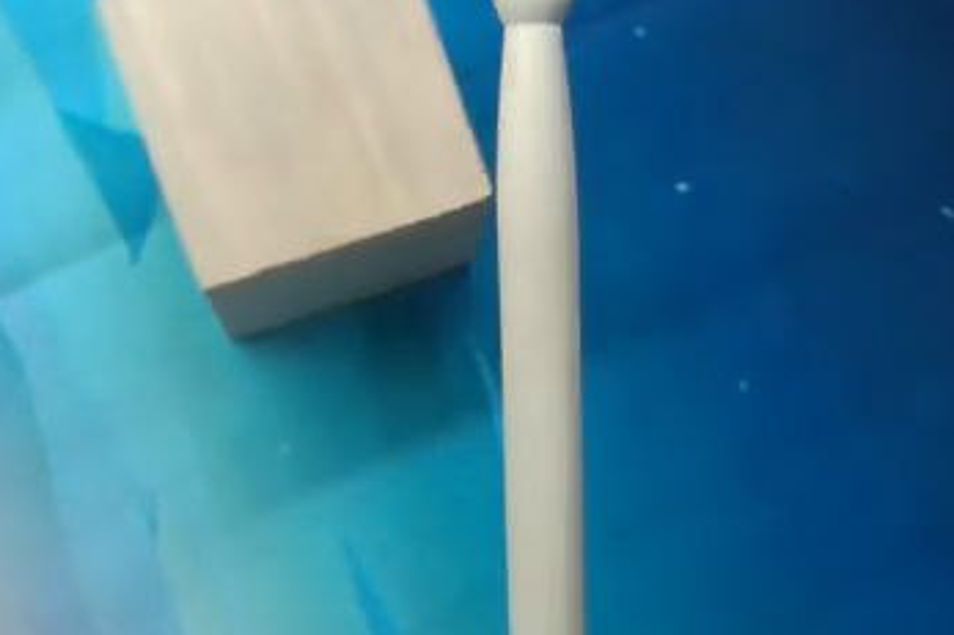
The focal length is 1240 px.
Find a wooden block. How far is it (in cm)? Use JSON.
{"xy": [279, 53], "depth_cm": 23.4}
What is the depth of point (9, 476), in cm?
27.6
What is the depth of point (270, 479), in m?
0.28
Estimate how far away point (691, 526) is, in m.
0.30
